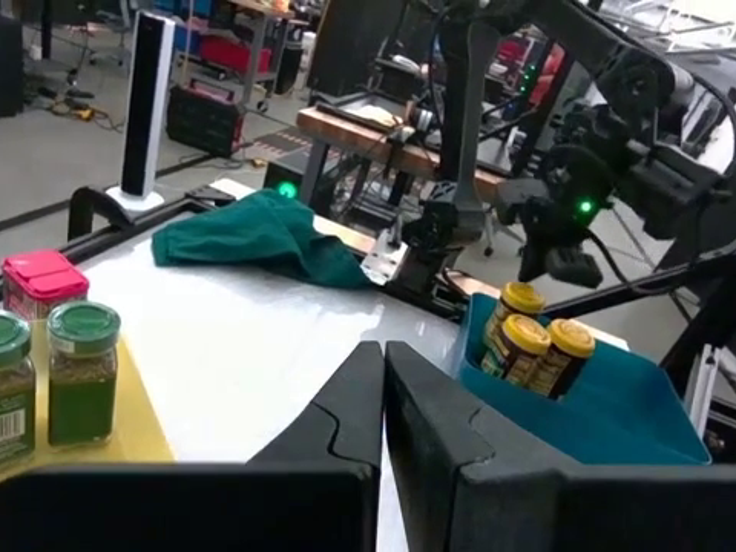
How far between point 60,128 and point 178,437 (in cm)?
359.6

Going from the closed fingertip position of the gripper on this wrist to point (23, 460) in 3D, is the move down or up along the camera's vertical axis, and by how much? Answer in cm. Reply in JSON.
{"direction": "down", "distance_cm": 11.0}

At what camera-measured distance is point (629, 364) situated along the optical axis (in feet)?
2.172

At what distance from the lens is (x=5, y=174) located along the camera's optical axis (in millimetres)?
2475

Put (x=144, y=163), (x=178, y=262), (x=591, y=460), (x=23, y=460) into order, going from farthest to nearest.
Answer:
(x=144, y=163)
(x=178, y=262)
(x=591, y=460)
(x=23, y=460)

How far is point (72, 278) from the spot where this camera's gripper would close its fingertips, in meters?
0.377

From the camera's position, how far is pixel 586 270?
532 millimetres

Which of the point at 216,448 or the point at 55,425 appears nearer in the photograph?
the point at 55,425

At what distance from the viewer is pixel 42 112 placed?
3366mm

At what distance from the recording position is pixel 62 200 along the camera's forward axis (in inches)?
95.41

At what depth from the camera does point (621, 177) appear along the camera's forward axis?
0.508 m

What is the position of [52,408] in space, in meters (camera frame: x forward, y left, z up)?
(0.327, 0.218, -0.092)

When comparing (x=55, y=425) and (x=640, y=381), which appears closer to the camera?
(x=55, y=425)

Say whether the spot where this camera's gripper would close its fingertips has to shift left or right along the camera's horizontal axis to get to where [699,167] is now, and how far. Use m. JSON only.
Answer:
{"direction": "right", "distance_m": 0.298}

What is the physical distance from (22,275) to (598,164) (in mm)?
539

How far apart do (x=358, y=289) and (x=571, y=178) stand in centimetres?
32.1

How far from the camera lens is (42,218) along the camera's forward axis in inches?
87.86

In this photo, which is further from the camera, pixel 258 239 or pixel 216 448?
pixel 258 239

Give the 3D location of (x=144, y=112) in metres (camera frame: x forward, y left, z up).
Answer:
(2.384, 1.101, 0.804)

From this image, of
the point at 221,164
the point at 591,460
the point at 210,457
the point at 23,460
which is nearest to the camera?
the point at 23,460

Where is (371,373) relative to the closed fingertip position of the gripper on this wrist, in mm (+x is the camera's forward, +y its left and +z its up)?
(-23, 3, 3)

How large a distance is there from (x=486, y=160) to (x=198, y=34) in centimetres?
410.9

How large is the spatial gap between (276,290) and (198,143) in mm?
3271

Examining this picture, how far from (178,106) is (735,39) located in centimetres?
427.8

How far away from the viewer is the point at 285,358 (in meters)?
0.539

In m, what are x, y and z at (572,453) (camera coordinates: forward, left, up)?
(0.527, -0.213, -0.185)

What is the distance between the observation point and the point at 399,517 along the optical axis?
41.0 centimetres
